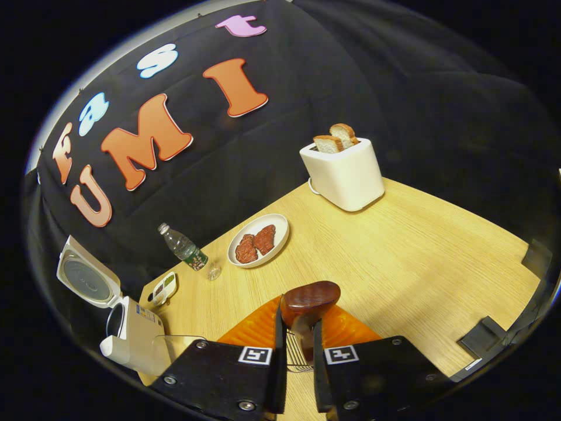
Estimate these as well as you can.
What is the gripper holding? A dark brown, rounded object
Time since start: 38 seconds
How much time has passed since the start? 38 seconds
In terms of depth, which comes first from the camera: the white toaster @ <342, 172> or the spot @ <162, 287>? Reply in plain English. The white toaster is nearer the lens.
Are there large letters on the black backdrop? Yes, there are large letters on the black backdrop.
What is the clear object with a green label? A plastic bottle
